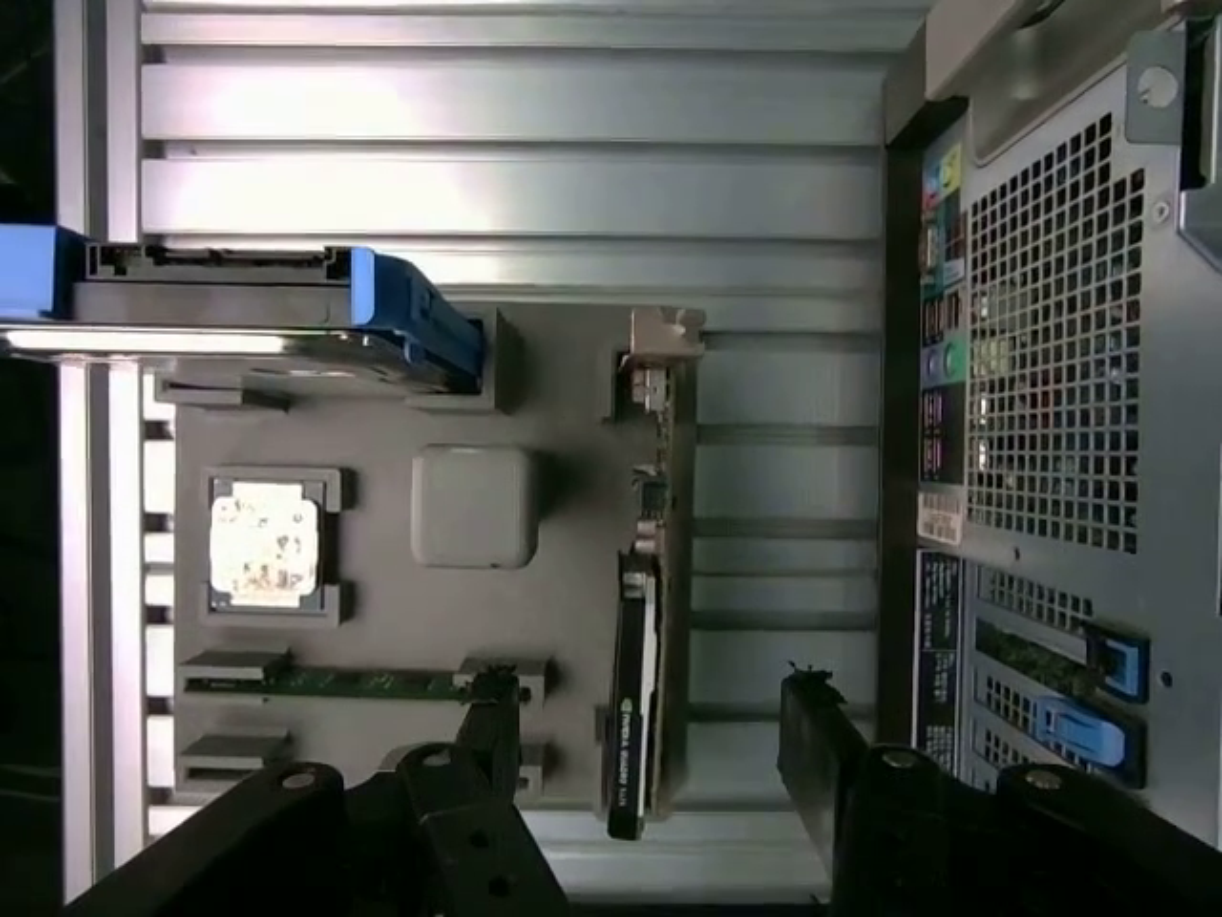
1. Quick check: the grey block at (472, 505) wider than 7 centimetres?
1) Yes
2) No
2
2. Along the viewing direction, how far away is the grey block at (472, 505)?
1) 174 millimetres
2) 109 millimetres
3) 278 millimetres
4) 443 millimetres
1
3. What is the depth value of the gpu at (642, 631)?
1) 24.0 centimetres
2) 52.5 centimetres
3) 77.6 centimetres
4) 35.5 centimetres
1
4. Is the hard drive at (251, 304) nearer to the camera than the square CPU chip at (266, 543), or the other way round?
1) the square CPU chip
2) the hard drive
2
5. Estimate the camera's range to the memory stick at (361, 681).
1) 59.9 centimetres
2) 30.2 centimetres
2
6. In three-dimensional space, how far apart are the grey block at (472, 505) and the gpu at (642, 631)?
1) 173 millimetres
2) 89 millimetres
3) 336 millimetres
2
